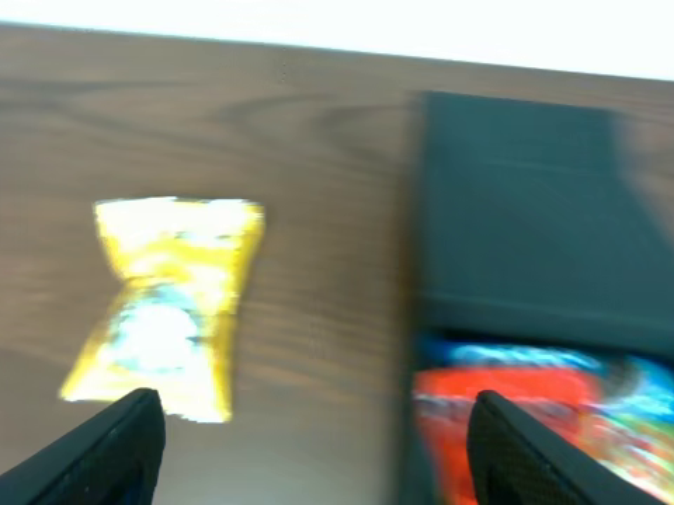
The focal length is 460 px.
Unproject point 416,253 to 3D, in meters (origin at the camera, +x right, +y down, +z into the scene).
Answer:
(0.067, 0.001, 0.392)

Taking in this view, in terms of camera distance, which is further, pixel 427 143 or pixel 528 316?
pixel 427 143

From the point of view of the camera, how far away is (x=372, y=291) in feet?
1.24

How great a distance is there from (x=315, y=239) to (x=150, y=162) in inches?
6.86

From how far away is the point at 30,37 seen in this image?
18.72 inches

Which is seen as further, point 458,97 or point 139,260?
point 458,97

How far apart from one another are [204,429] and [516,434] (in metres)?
0.30

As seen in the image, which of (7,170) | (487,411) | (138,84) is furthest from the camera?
(138,84)

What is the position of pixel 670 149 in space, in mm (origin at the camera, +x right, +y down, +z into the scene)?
(314, -98, 444)

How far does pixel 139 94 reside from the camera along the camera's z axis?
1.472 ft

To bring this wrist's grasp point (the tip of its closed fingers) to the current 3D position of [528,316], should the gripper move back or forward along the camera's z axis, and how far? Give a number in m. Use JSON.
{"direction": "forward", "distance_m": 0.204}

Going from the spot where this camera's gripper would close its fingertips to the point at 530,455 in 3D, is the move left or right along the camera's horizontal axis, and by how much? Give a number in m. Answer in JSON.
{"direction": "right", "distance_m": 0.036}

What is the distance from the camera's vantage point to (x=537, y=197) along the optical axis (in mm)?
395

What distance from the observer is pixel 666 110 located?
46.3 centimetres

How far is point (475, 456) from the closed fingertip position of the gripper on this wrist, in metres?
0.04

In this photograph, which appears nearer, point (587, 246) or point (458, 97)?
point (587, 246)

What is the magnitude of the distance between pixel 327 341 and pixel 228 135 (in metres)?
0.22

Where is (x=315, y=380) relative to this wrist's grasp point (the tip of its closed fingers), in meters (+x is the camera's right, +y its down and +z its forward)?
(-0.011, 0.065, 0.254)

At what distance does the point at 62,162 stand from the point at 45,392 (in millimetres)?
212

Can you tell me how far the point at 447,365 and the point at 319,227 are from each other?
15.9 centimetres

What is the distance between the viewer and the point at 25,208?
1.298 ft

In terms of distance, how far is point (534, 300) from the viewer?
0.30 metres

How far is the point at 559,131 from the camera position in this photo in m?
0.45

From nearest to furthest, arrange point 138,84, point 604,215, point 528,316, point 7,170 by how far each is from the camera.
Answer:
point 528,316 < point 604,215 < point 7,170 < point 138,84

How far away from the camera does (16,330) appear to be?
1.162 ft

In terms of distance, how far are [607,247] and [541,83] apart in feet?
0.69

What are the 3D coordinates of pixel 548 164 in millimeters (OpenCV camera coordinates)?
(194, -81, 430)
